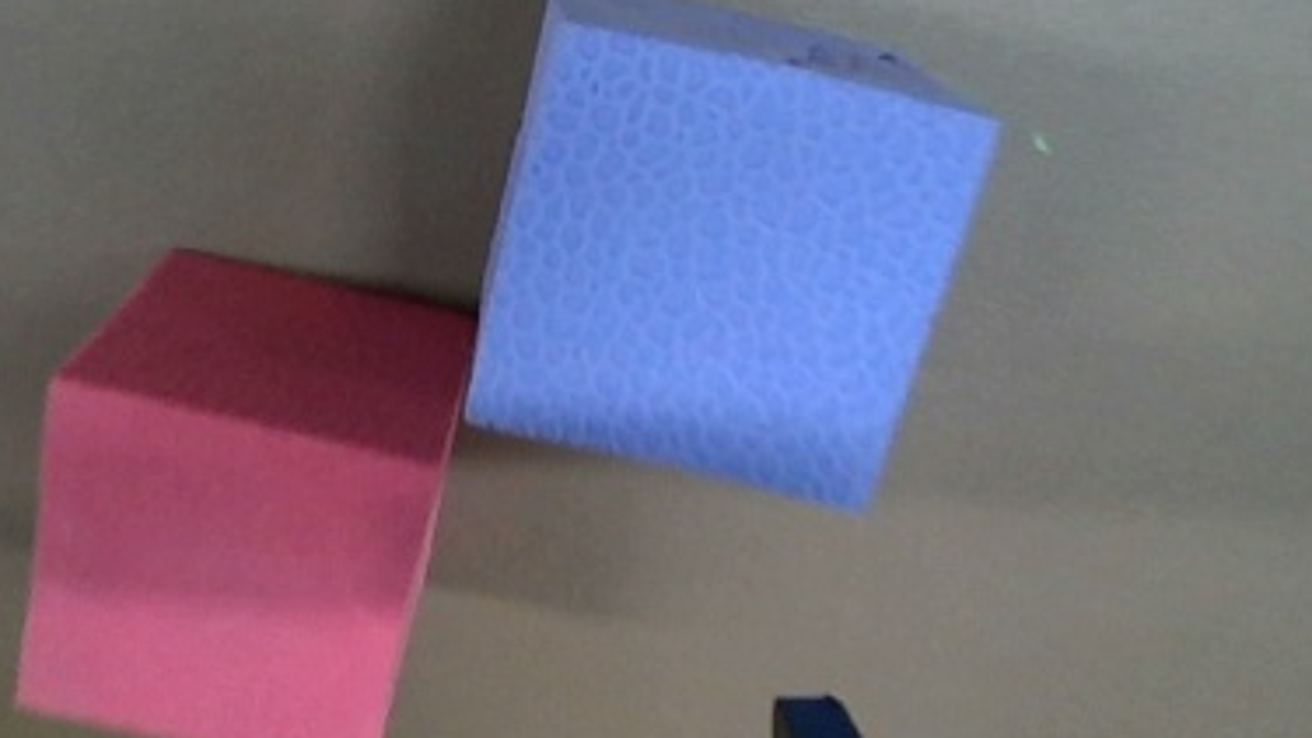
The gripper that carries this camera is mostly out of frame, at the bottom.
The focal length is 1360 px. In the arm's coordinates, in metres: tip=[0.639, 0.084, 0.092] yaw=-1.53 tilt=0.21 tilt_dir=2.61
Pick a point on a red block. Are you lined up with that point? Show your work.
Red block: at (243, 519)
Where the gripper would land: (418, 559)
Gap right in the image: about -0.027 m
Gap up in the image: about 0.005 m
Image right, in the arm's axes = (cos(yaw), sin(yaw)) = (cos(-1.53), sin(-1.53)) = (0.041, -0.999)
Image up, in the arm's axes = (-sin(yaw), cos(yaw)) = (0.999, 0.041)
Move = gap right * image right + gap up * image up = -0.027 * (0.041, -0.999) + 0.005 * (0.999, 0.041) = (0.004, 0.027) m
Goal = tip + move = (0.639, 0.084) + (0.004, 0.027) = (0.643, 0.111) m
Distance to move = sqrt(0.004^2 + 0.027^2) = 0.027 m
Lined up (within 0.02 m)? 0.027 >= 0.02, so no
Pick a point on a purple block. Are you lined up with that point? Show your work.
Purple block: at (729, 243)
Where the gripper would land: (418, 559)
Gap right in the image: about 0.043 m
Gap up in the image: about 0.049 m
Image right, in the arm's axes = (cos(yaw), sin(yaw)) = (cos(-1.53), sin(-1.53)) = (0.041, -0.999)
Image up, in the arm's axes = (-sin(yaw), cos(yaw)) = (0.999, 0.041)
Move = gap right * image right + gap up * image up = 0.043 * (0.041, -0.999) + 0.049 * (0.999, 0.041) = (0.051, -0.041) m
Goal = tip + move = (0.639, 0.084) + (0.051, -0.041) = (0.690, 0.043) m
Distance to move = sqrt(0.051^2 + (-0.041)^2) = 0.065 m
Lined up (within 0.02 m)? 0.065 >= 0.02, so no
